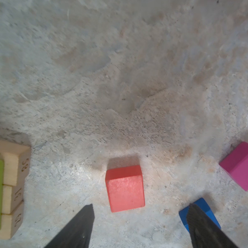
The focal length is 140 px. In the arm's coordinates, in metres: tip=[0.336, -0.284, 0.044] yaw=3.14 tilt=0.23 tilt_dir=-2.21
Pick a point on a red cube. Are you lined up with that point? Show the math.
Red cube: at (125, 188)
Where the gripper would land: (137, 190)
Gap right in the image ≈ -0.010 m
Gap up in the image ≈ 0.003 m
Image right, in the arm's axes = (cos(yaw), sin(yaw)) = (cos(3.14), sin(3.14)) = (-1.000, 0.002)
Image up, in the arm's axes = (-sin(yaw), cos(yaw)) = (-0.002, -1.000)
Move = gap right * image right + gap up * image up = -0.010 * (-1.000, 0.002) + 0.003 * (-0.002, -1.000) = (0.010, -0.003) m
Goal = tip + move = (0.336, -0.284) + (0.010, -0.003) = (0.346, -0.287) m
Distance to move = sqrt(0.010^2 + (-0.003)^2) = 0.010 m
Lined up (within 0.02 m)? 0.010 < 0.02, so yes
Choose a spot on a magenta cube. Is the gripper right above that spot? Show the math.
Magenta cube: at (245, 166)
Where the gripper would land: (137, 190)
Gap right in the image ≈ 0.093 m
Gap up in the image ≈ 0.014 m
Image right, in the arm's axes = (cos(yaw), sin(yaw)) = (cos(3.14), sin(3.14)) = (-1.000, 0.002)
Image up, in the arm's axes = (-sin(yaw), cos(yaw)) = (-0.002, -1.000)
Move = gap right * image right + gap up * image up = 0.093 * (-1.000, 0.002) + 0.014 * (-0.002, -1.000) = (-0.093, -0.014) m
Goal = tip + move = (0.336, -0.284) + (-0.093, -0.014) = (0.243, -0.298) m
Distance to move = sqrt((-0.093)^2 + (-0.014)^2) = 0.094 m
Lined up (within 0.02 m)? 0.094 >= 0.02, so no
